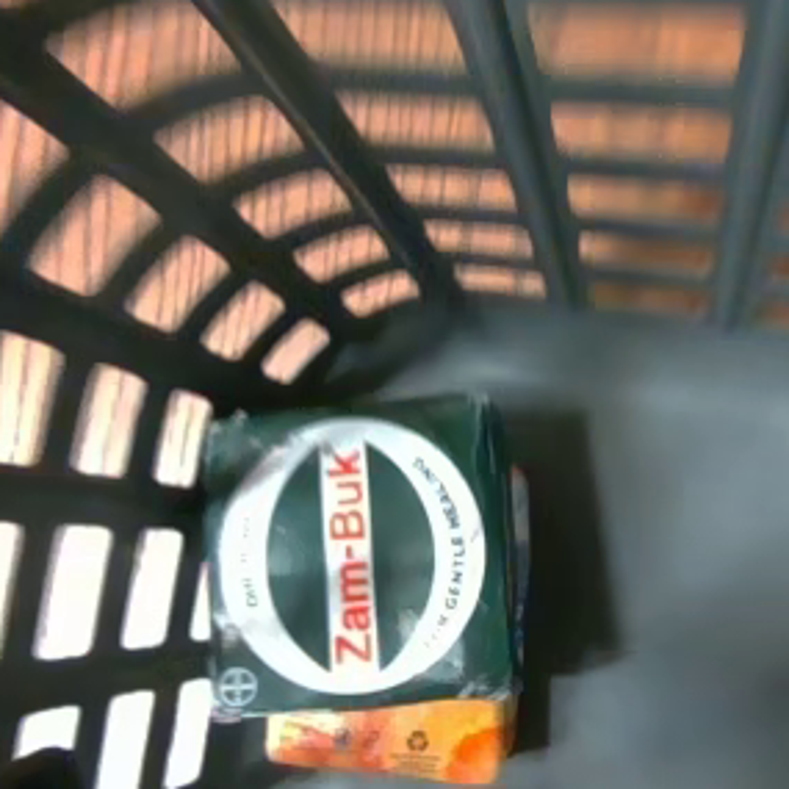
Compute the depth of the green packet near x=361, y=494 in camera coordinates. about 0.188 m
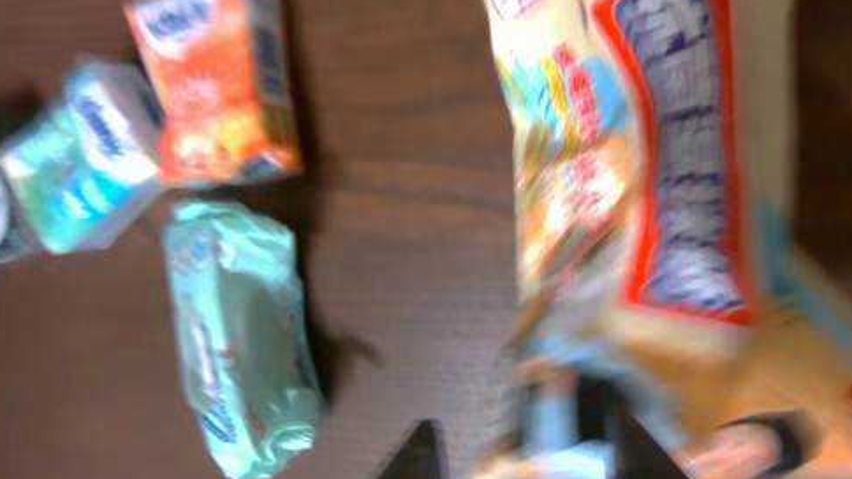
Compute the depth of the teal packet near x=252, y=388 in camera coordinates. about 0.215 m
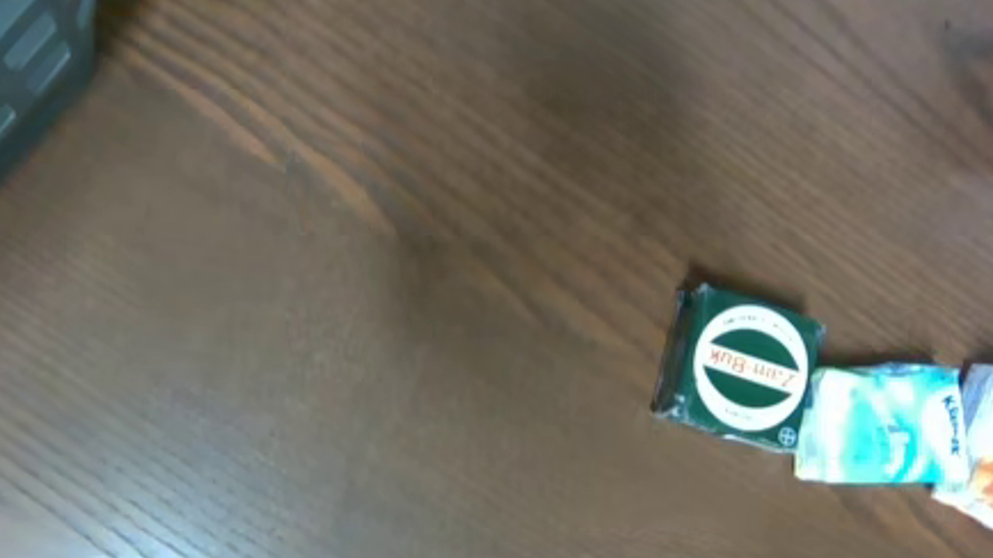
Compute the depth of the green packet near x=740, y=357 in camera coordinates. about 0.330 m
